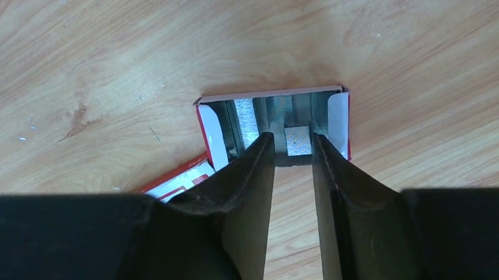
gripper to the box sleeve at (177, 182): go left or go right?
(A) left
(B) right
(A) left
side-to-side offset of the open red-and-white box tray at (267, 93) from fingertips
left: 0.3 inches
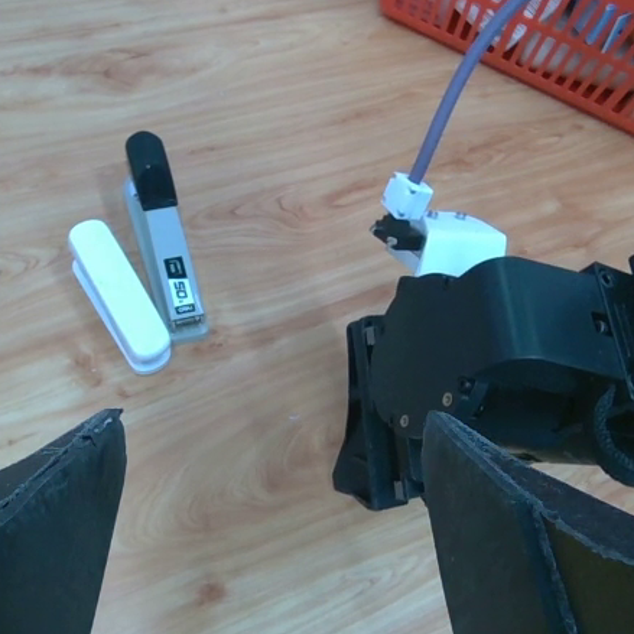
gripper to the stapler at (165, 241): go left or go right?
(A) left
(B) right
(A) left
